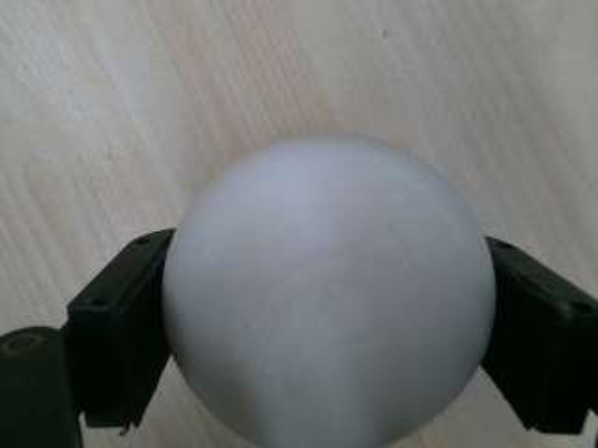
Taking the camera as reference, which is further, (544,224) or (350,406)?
(544,224)

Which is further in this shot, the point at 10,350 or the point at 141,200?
the point at 141,200

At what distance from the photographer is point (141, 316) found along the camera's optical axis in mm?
71

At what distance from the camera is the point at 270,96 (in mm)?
127

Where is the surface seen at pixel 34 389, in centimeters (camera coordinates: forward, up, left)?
(5.3, -2.2, 3.6)

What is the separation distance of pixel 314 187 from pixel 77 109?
0.10 meters

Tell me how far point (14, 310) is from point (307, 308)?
11.4 cm

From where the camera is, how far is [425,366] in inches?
2.88

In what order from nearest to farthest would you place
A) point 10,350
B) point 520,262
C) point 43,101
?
1. point 10,350
2. point 520,262
3. point 43,101

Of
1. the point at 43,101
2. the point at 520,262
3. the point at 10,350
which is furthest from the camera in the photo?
the point at 43,101

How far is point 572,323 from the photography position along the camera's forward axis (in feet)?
0.22

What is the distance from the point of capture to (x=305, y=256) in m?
0.07

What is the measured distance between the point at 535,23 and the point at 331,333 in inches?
4.80

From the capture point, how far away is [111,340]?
64mm

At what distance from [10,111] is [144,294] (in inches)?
3.67

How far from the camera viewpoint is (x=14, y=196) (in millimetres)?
125

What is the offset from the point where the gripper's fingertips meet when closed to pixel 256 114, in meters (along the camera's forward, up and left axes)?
(0.015, 0.041, 0.016)

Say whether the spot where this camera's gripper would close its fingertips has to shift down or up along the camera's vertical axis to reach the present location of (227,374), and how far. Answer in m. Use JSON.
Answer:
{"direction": "down", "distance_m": 0.021}

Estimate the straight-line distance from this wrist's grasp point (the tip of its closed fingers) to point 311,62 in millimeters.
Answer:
59

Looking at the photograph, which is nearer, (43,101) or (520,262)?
(520,262)

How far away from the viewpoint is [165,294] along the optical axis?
0.247ft

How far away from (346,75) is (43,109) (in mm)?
96

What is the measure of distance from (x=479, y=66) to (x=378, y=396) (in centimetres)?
10.8

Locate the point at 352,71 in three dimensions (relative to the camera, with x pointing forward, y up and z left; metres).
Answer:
(0.128, 0.048, -0.017)

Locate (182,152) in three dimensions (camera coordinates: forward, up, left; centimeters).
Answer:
(12.7, 2.3, 3.7)

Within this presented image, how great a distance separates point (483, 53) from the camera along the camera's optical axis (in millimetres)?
130

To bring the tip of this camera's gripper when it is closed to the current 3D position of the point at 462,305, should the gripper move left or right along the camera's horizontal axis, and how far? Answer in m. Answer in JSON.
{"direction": "right", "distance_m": 0.027}
